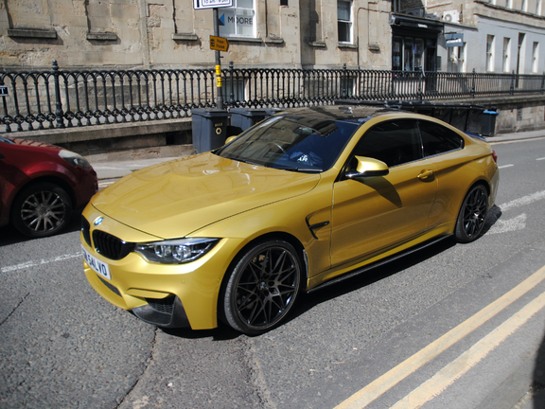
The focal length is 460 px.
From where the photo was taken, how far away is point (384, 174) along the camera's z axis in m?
3.94

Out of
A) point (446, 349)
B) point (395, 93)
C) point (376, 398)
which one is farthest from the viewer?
point (395, 93)

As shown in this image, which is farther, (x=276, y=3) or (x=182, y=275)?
(x=276, y=3)

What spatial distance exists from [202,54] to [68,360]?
14650 millimetres

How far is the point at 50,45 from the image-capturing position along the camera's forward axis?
13.5 meters

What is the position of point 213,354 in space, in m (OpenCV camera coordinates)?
(-0.42, 1.05, 3.22)

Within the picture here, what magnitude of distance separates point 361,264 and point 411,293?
556 mm

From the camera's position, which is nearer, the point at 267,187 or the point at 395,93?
the point at 267,187

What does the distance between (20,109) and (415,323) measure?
45.0 ft

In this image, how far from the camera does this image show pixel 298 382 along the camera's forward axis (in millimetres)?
2915

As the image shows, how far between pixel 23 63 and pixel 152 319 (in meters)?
12.9

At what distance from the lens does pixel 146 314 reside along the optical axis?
10.3 ft

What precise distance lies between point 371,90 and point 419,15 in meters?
11.7

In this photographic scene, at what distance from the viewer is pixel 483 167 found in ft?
17.7

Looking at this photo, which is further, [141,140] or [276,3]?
[276,3]

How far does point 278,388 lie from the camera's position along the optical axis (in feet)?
9.39

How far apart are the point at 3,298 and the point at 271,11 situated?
16.2 m

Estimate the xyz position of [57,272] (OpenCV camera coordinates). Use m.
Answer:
(-2.15, 0.68, 4.59)

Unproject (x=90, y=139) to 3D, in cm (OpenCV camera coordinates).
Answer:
(-442, -157, 1113)

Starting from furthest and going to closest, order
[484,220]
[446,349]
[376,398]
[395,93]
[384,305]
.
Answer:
1. [395,93]
2. [484,220]
3. [384,305]
4. [446,349]
5. [376,398]

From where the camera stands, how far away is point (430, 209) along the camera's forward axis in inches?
185

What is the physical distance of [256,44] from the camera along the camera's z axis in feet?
57.7

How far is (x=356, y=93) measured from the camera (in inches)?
736
